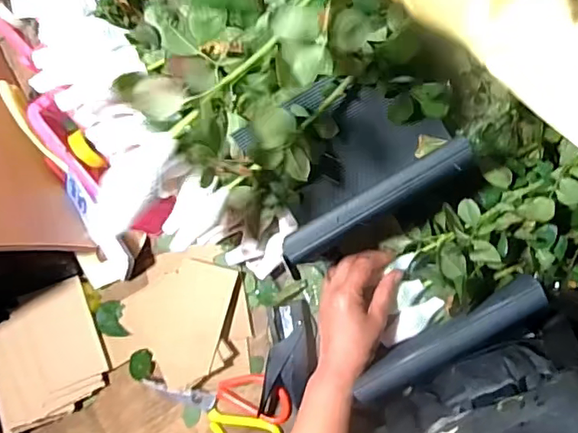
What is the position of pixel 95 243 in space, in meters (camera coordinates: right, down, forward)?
(-0.261, 0.037, 0.812)

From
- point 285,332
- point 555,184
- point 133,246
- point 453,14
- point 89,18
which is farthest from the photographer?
point 133,246

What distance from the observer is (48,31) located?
1.924 feet

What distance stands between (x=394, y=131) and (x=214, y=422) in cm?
46.2

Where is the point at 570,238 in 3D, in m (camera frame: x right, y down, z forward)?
(0.337, 0.027, 0.560)

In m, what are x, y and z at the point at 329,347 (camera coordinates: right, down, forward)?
(0.047, 0.139, 0.553)

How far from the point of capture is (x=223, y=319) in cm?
72.3

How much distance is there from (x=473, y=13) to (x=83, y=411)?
746 mm

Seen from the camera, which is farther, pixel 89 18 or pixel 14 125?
pixel 14 125

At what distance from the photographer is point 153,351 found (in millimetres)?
769

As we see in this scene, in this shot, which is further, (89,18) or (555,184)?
(89,18)

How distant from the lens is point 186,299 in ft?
2.447

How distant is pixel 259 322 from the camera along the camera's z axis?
74.0cm

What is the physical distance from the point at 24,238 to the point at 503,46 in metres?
0.614

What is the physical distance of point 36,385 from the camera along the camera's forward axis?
0.816m

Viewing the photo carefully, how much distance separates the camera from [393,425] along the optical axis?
51.2cm

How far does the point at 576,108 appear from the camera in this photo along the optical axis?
0.320 m

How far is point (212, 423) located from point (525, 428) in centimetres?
54.6

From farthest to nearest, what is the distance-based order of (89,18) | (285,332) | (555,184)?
(285,332) > (89,18) > (555,184)

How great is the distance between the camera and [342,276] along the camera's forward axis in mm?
573

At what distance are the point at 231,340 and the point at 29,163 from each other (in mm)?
386

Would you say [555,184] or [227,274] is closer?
[555,184]

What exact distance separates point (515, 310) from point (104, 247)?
588 mm
